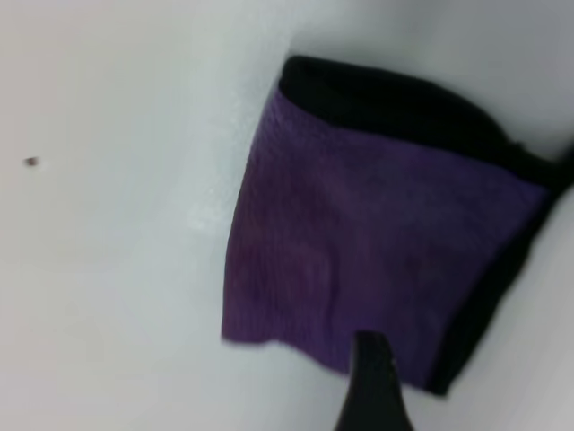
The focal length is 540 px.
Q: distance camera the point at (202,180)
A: 209 mm.
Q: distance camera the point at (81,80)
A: 188 mm.
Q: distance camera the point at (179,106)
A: 193 mm.
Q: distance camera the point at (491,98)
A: 191 mm.
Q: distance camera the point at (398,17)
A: 177 mm.
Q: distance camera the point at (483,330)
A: 238 mm.
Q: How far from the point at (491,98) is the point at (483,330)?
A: Just about 103 mm.
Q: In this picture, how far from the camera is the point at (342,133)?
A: Close to 193 mm.
